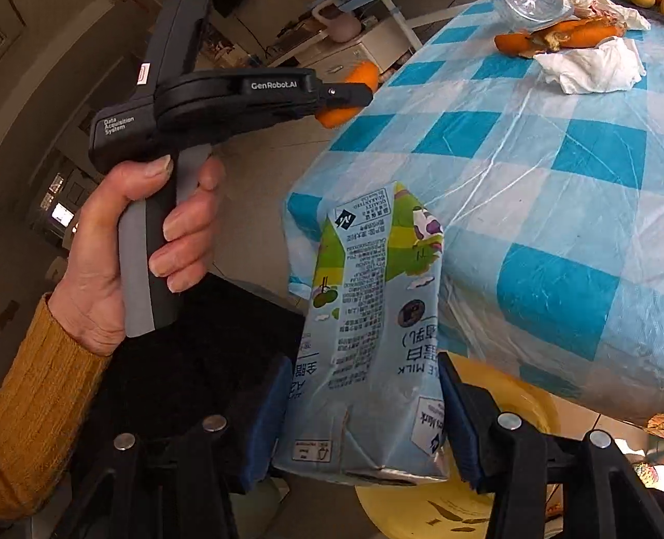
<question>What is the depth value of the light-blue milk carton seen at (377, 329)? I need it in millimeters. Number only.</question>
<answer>110</answer>
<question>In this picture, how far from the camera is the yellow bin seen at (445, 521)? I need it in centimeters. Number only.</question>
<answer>27.3</answer>
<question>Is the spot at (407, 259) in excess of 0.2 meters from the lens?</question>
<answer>no</answer>
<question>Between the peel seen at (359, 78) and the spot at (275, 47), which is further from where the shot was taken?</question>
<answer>spot at (275, 47)</answer>
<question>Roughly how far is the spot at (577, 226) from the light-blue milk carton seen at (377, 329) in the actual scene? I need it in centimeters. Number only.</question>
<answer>10.3</answer>
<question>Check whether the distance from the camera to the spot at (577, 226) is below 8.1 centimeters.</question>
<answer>no</answer>
